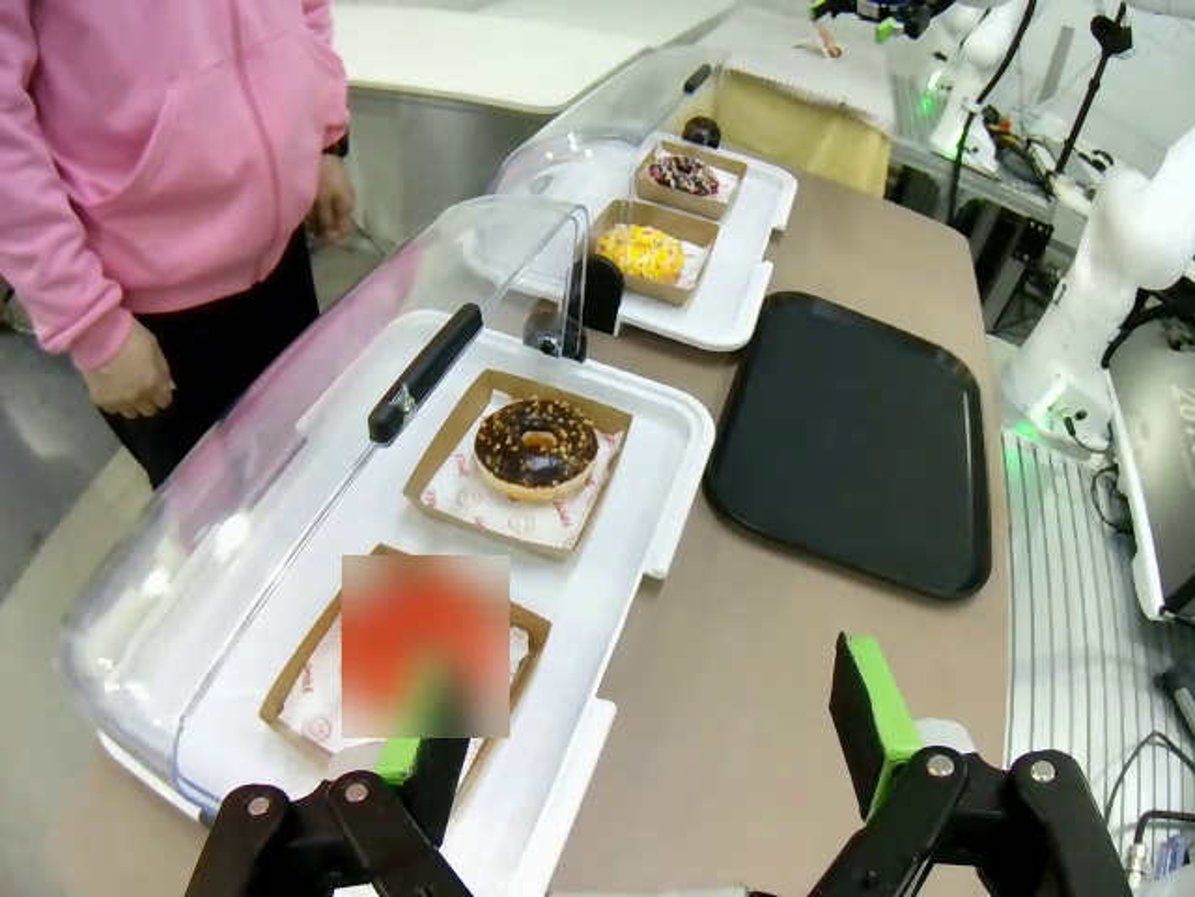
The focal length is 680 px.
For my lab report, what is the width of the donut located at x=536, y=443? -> 0.092m
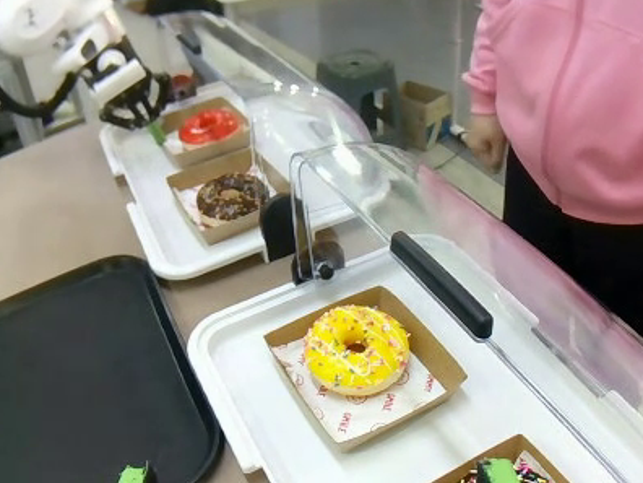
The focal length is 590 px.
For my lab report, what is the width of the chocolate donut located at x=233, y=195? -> 0.090m
